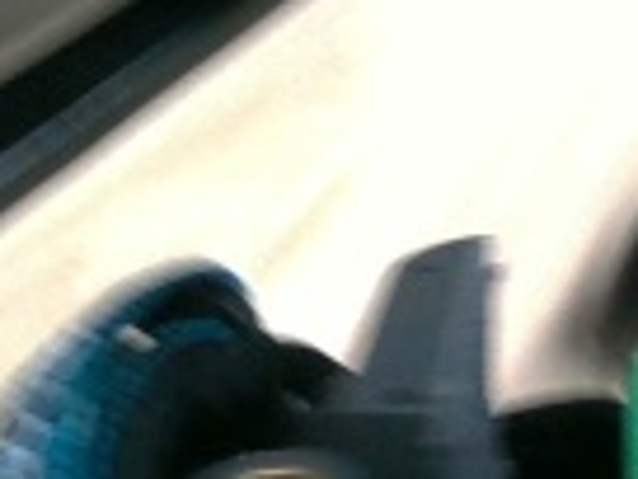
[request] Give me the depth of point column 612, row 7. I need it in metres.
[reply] Roughly 0.326 m
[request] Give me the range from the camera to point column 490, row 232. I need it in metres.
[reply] Roughly 0.255 m
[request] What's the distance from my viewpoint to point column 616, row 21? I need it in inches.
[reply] Roughly 12.6 in
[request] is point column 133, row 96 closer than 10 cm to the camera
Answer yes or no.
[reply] No
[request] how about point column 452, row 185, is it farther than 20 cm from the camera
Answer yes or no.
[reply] Yes
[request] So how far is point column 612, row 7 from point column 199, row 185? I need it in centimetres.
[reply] Roughly 15.2 cm
